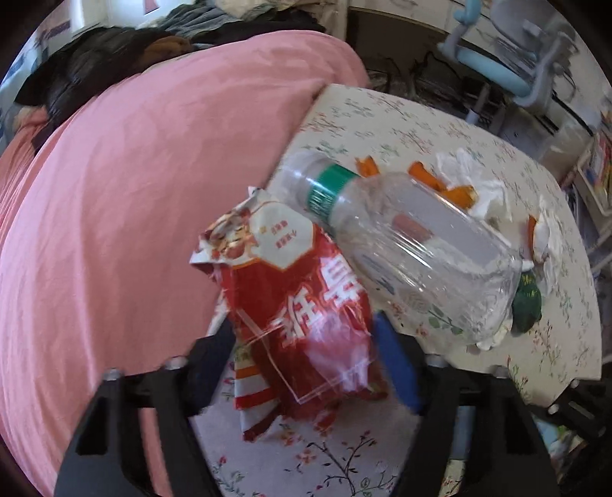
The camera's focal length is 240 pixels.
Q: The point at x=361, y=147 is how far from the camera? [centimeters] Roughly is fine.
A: I'd estimate 22 centimeters.
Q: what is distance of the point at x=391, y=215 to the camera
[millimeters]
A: That's 116 millimeters.
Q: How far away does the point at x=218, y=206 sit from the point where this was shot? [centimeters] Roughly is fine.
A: Looks like 16 centimeters.
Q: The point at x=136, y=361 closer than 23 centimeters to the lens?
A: Yes.
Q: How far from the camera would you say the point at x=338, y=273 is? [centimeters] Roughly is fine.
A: Its depth is about 10 centimeters.
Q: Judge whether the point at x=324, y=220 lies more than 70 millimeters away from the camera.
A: Yes.
